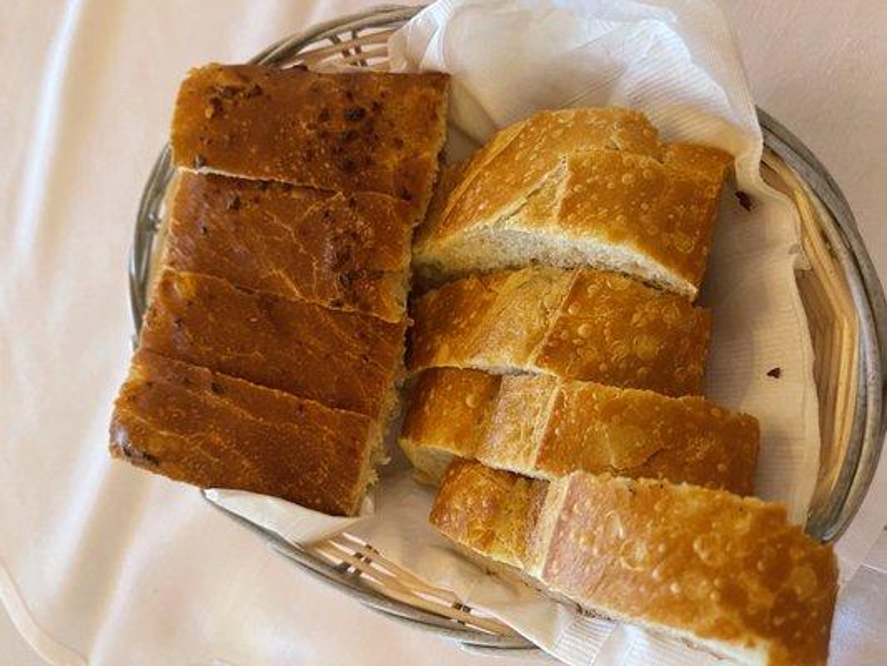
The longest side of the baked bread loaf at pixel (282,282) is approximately 14 centimeters.
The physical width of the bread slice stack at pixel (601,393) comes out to 9 centimeters.
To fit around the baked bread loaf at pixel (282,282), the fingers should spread 8 centimeters.
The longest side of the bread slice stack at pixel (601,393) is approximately 17 centimeters.
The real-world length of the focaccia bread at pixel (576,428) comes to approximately 10 centimeters.
